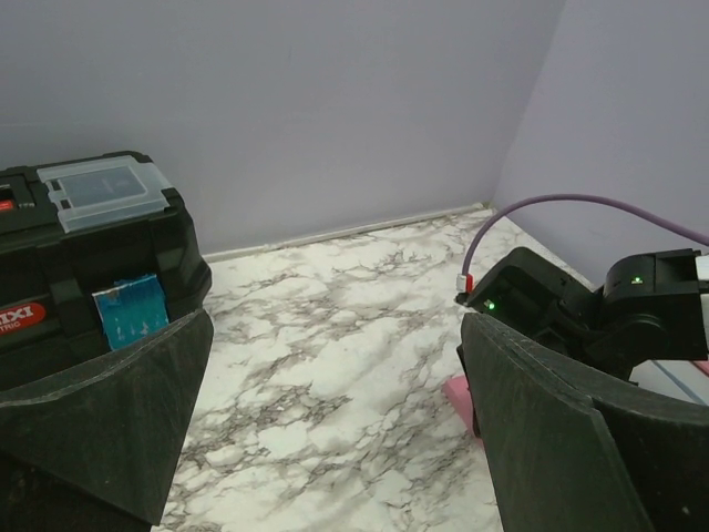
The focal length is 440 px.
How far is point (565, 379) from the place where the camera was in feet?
0.289

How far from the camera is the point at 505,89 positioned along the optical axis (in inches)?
33.22

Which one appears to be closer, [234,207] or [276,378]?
[276,378]

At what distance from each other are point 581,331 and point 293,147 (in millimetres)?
513

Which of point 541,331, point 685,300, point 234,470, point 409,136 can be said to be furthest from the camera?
point 409,136

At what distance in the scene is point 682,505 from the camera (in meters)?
0.056

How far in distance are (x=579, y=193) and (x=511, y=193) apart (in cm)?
17.5

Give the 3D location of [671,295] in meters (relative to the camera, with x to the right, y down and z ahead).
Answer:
(0.216, 0.016, 0.294)

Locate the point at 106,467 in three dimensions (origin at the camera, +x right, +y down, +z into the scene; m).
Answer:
(-0.050, 0.039, 0.086)

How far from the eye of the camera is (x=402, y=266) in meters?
0.789

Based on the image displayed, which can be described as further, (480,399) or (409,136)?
(409,136)

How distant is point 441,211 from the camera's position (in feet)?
3.167

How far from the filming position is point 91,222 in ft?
1.423

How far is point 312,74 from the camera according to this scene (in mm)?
637

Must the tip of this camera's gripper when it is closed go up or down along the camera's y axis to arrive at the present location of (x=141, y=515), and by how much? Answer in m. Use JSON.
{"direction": "down", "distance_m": 0.038}

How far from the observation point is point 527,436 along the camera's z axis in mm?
95

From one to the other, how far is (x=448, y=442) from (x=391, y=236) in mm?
436

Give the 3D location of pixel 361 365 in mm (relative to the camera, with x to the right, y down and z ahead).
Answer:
(6, 130, 602)

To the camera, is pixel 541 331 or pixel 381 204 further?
pixel 381 204

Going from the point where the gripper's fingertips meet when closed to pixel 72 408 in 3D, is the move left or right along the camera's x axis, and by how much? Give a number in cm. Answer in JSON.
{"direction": "left", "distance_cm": 4.4}

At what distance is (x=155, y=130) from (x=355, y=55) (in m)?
0.308

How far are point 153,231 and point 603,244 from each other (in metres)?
0.779

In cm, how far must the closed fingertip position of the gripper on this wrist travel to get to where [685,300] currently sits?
26.9

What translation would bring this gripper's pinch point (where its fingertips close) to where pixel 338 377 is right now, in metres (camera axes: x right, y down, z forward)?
(-0.019, 0.123, 0.431)

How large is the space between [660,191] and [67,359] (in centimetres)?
88.6

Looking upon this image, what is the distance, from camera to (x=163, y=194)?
487 mm

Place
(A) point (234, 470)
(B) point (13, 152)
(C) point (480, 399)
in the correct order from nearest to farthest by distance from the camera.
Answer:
(C) point (480, 399)
(A) point (234, 470)
(B) point (13, 152)
